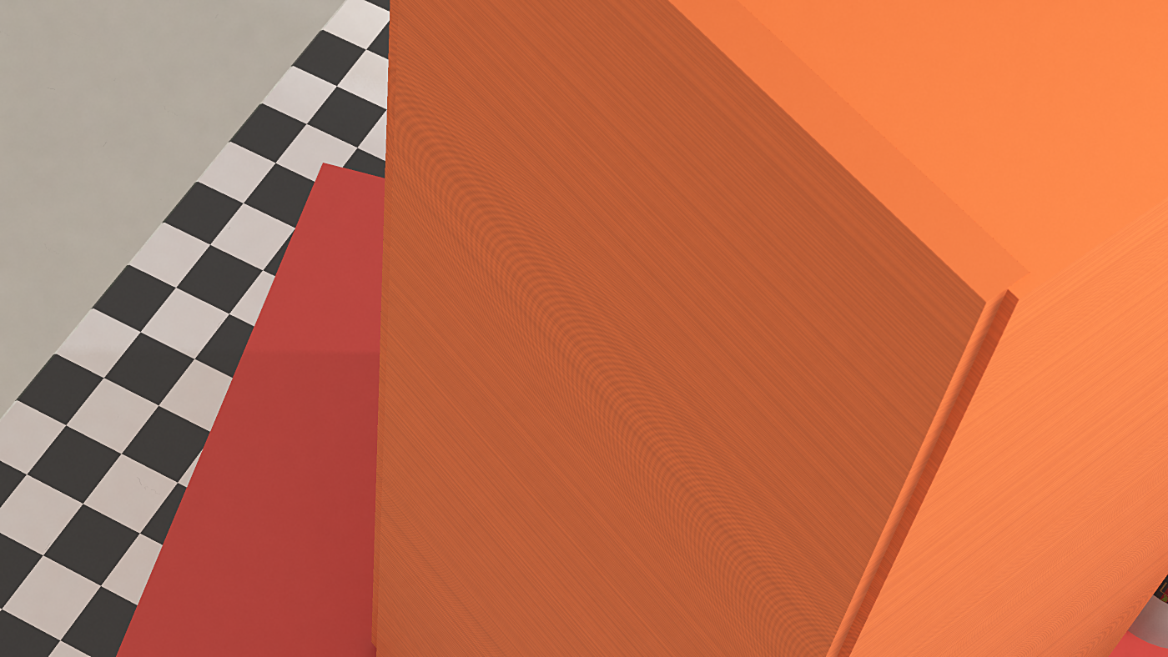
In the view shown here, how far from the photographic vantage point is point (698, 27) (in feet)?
1.580

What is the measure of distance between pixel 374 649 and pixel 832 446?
1.676ft

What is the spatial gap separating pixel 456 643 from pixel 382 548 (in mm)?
53

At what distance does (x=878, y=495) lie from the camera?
1.711 ft

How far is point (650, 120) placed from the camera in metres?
0.520

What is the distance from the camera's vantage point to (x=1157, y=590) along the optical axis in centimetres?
100.4

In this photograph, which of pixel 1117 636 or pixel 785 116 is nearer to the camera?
pixel 785 116

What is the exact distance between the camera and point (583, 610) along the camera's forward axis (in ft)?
2.381

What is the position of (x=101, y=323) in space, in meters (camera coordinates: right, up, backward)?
(-0.256, 0.003, -1.086)

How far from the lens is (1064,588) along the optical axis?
76.3 centimetres

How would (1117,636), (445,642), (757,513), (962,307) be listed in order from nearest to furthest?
(962,307) → (757,513) → (445,642) → (1117,636)

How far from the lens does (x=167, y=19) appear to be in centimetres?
215.4

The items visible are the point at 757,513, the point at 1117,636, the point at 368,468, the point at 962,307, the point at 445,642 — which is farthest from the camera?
the point at 368,468

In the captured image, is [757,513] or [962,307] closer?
[962,307]

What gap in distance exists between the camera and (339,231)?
1134 millimetres

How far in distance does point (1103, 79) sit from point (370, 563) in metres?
0.608

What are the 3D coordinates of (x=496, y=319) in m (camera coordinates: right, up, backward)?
(-0.028, 0.003, -0.660)

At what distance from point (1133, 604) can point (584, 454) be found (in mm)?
372

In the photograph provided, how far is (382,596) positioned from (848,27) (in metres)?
0.491

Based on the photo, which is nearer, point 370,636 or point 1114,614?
point 1114,614

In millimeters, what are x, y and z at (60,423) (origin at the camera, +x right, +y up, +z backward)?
(-268, -49, -1049)

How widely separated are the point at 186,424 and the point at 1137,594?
1.572ft

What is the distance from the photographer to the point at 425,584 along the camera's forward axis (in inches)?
33.69
